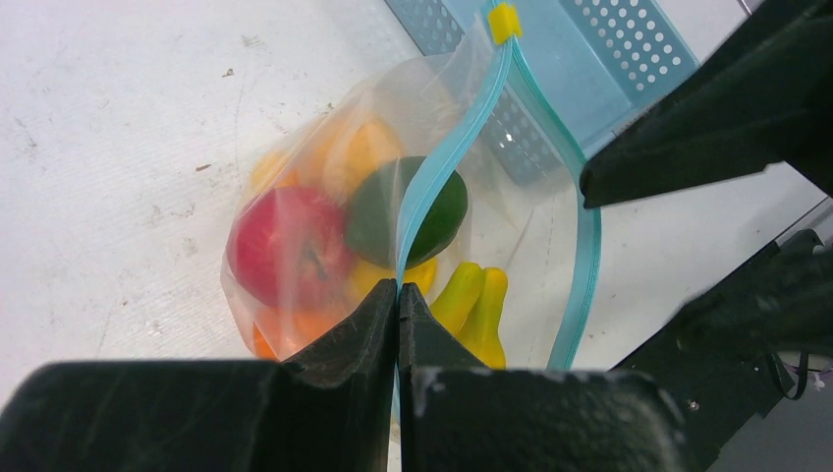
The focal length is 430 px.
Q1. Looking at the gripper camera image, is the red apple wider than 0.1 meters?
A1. No.

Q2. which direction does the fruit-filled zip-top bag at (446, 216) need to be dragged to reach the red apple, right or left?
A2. Left.

